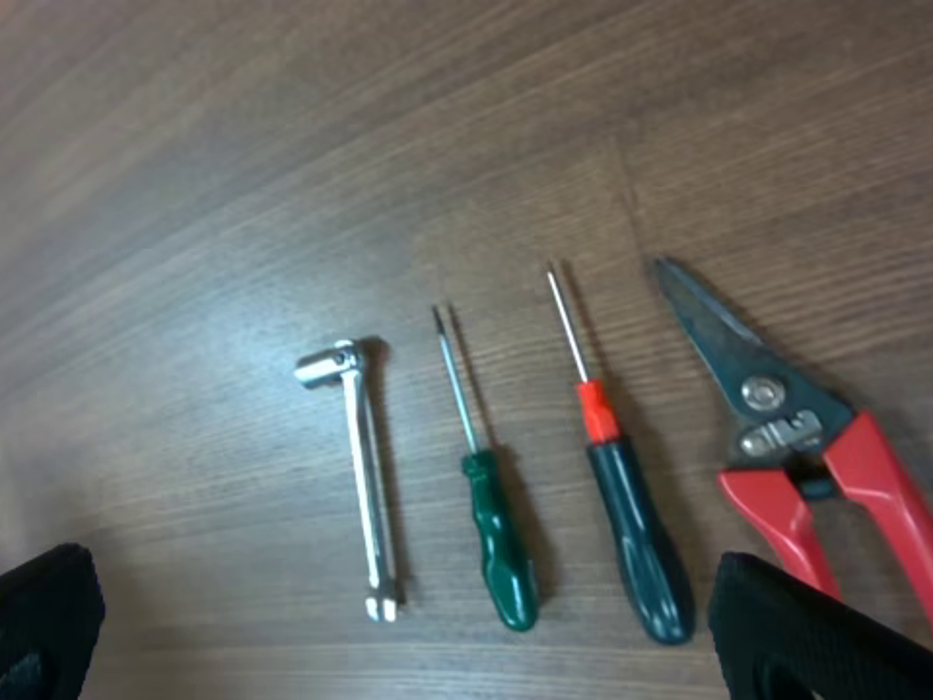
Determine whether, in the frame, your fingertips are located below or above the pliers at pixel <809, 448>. In the frame, the fingertips are below the pliers at pixel <809, 448>.
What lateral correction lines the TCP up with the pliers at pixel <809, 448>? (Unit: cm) Approximately 13.3 cm to the right.
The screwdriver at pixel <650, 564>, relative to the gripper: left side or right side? Confirmed: right.
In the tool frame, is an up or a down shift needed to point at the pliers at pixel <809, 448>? To aim directly at the pliers at pixel <809, 448>, the end effector must shift, in its own frame, down.
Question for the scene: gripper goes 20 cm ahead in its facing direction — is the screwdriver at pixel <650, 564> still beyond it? No.
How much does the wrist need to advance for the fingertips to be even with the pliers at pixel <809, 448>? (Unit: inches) The pliers at pixel <809, 448> is 4.0 in ahead.
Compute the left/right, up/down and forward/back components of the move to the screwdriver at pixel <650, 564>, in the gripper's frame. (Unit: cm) Go 8.7 cm to the right, 9.2 cm down and 10.0 cm forward.
